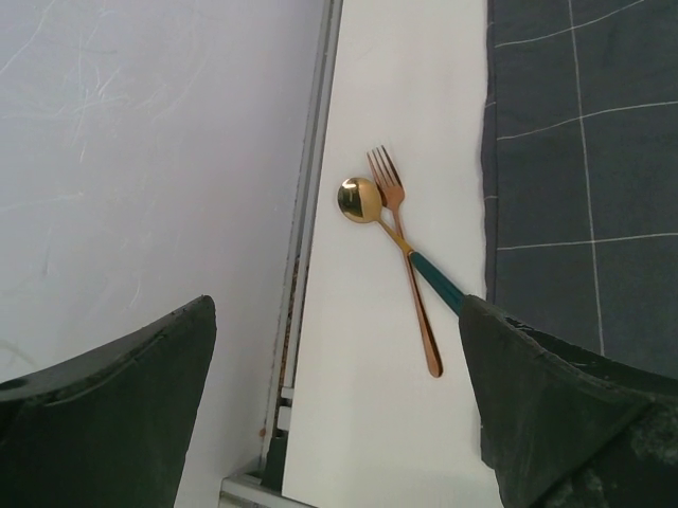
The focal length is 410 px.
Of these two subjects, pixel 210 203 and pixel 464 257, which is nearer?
pixel 464 257

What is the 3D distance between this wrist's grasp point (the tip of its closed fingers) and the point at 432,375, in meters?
0.209

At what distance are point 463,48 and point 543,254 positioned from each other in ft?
0.722

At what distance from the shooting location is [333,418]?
1.189 ft

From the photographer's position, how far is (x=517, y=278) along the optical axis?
31.0 cm

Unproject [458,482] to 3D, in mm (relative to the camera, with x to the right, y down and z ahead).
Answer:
(85, 166, 299)

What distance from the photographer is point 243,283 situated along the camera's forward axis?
433 mm

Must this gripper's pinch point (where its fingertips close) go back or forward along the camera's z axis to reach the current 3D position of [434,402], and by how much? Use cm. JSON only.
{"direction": "forward", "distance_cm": 17.3}

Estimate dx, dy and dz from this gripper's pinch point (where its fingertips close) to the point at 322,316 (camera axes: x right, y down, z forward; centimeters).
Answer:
(-1.7, 4.1, 24.6)

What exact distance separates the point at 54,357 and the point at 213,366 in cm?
14.2

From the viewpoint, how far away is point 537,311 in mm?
297

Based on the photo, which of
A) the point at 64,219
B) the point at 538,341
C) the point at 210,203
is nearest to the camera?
the point at 538,341

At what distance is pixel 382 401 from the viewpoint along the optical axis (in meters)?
0.343

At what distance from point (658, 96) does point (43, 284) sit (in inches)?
17.81

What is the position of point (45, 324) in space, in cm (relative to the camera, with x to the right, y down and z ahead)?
(-20.2, 4.7, 27.8)

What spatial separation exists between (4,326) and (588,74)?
45.6cm

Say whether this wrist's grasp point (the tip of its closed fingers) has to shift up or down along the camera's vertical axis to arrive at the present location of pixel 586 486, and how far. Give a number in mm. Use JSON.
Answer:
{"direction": "down", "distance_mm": 24}

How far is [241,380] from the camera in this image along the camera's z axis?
42.7 centimetres

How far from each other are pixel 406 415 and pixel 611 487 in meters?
0.276

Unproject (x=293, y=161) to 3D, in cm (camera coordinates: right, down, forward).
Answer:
(-5.9, -11.5, 50.8)

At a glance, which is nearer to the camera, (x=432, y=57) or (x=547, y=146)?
(x=547, y=146)

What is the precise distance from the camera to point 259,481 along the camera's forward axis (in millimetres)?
407

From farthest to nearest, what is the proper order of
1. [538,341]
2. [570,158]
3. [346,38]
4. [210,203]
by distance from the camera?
[346,38]
[210,203]
[570,158]
[538,341]

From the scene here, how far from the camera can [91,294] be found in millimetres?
304

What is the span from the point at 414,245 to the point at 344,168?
119 mm

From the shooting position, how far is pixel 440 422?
0.316m

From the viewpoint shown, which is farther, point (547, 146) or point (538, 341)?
point (547, 146)
